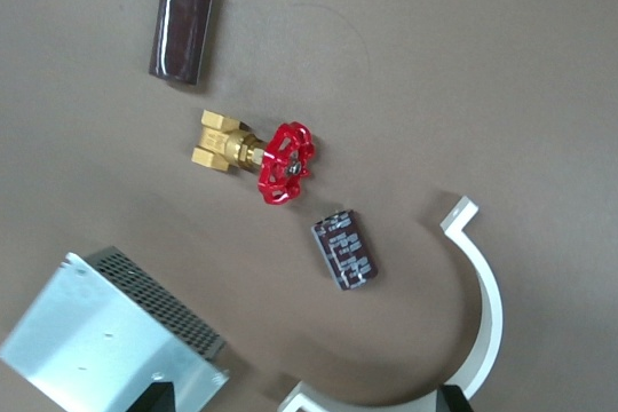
The gap from the gripper tips to the perforated metal box seen at (112, 337) is around 187 millimetres.
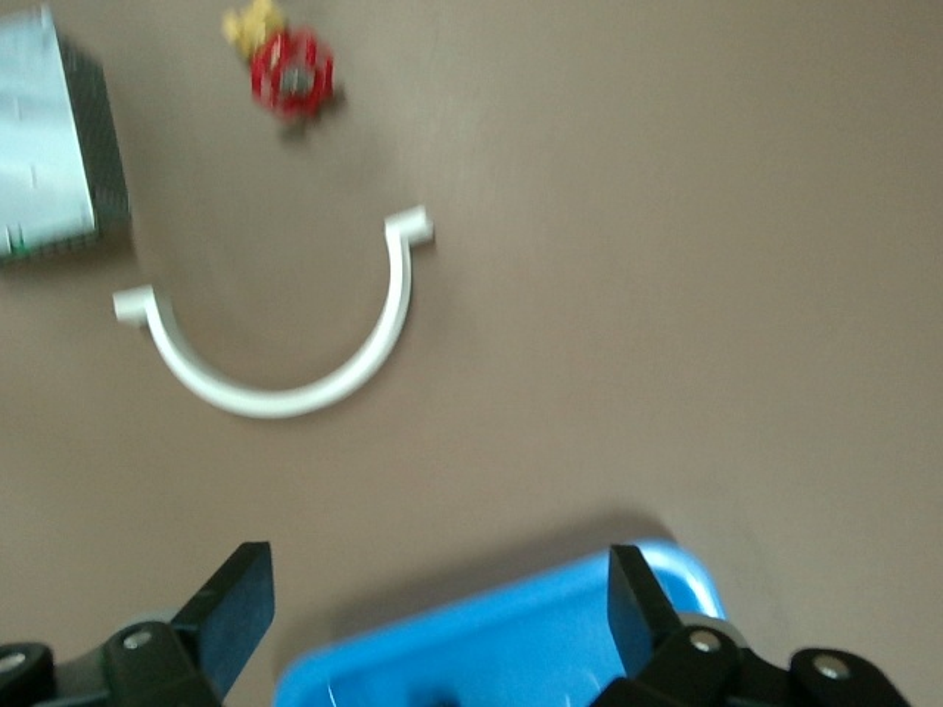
The gap from the gripper tips to the white curved clip seen at (280, 404) is around 205 millimetres.
